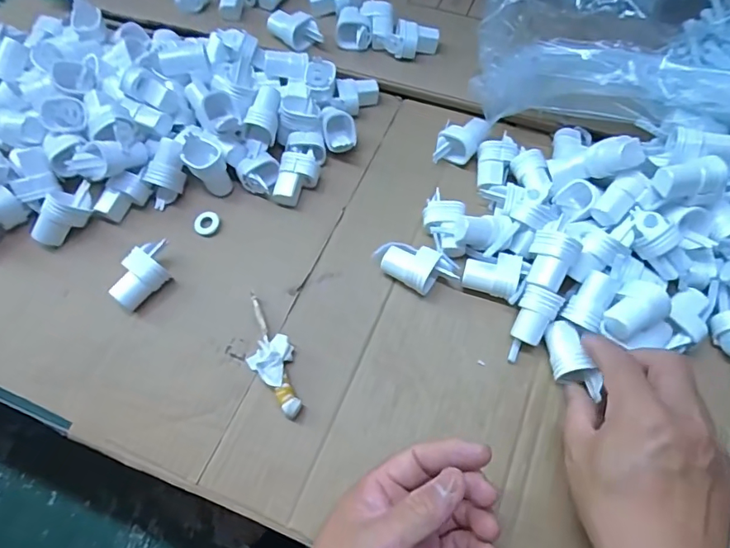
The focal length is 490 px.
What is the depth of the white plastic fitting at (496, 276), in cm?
40.4
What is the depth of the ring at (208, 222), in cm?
44.1
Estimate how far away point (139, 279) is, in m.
0.391
